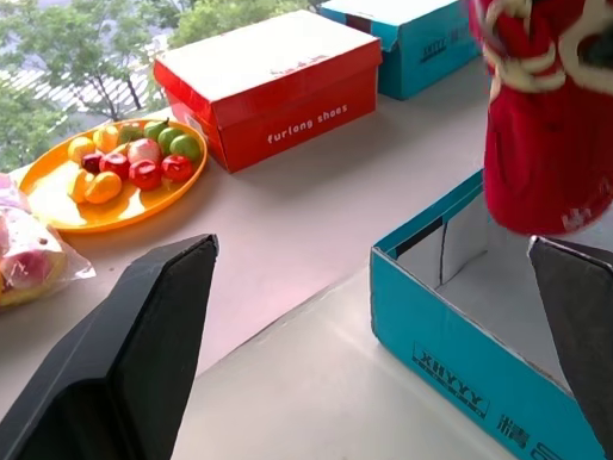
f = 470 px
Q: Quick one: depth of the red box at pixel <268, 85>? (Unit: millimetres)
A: 447
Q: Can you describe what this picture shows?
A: A gripper's black fingers frame a pale surface by a window, with shoe boxes, an orange plate of fruit, a plastic bag and a red shoe with pale laces.
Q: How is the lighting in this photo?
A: Bright daylight comes in from the window side, making the area at the upper left look washed out.
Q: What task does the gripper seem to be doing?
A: Moving a red shoe at an open box
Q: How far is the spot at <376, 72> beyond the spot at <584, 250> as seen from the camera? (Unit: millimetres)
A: 428
